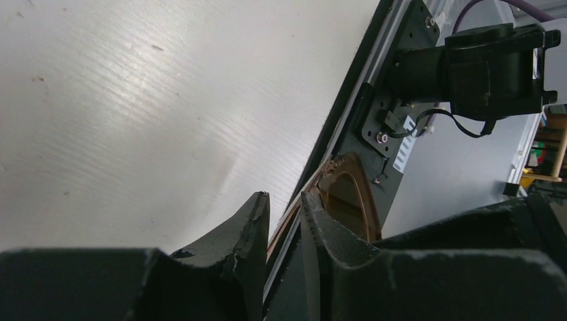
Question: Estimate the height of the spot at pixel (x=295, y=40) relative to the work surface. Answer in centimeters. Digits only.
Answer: 0

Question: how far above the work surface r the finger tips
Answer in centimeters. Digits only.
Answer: 11

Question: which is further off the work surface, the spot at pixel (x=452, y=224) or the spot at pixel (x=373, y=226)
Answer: spot at pixel (x=452, y=224)

